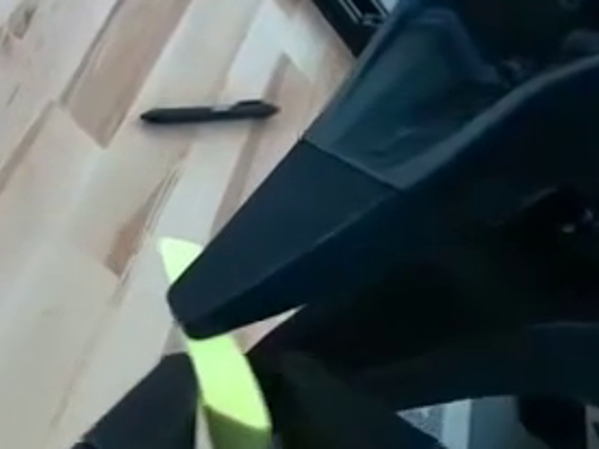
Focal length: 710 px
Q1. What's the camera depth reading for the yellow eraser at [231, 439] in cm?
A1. The camera is 9.5 centimetres from the yellow eraser at [231, 439].

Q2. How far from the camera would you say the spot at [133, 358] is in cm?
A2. The camera is 37.7 centimetres from the spot at [133, 358].

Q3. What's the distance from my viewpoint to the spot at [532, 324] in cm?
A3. It's roughly 13.4 centimetres from the lens.

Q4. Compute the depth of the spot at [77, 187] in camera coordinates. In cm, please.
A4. The camera is 38.1 centimetres from the spot at [77, 187].

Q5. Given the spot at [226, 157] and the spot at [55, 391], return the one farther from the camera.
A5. The spot at [226, 157] is further.

